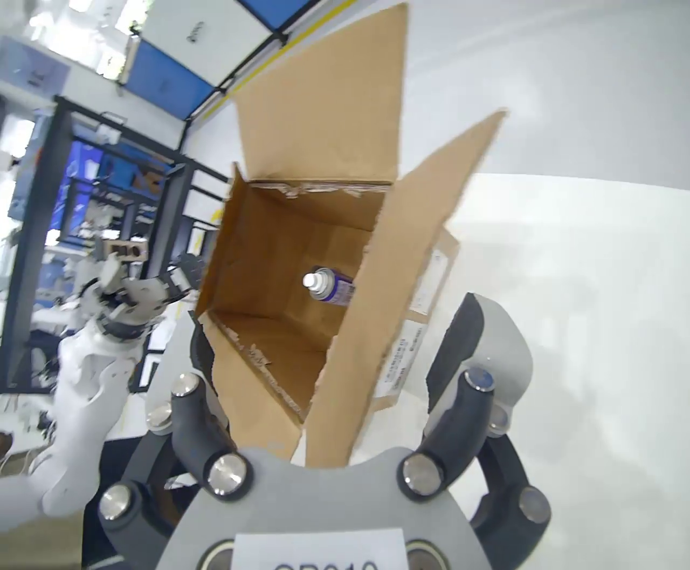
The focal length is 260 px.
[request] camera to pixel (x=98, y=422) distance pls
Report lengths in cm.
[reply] 40.8 centimeters
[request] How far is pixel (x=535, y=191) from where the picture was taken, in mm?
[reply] 280 millimeters
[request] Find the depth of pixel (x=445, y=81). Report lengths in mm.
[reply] 1108 millimeters
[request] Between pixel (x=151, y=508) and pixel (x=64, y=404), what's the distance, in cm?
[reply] 52.0 centimeters
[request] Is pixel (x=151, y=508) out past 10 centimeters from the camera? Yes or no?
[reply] no
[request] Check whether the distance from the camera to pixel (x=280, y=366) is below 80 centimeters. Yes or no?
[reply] yes
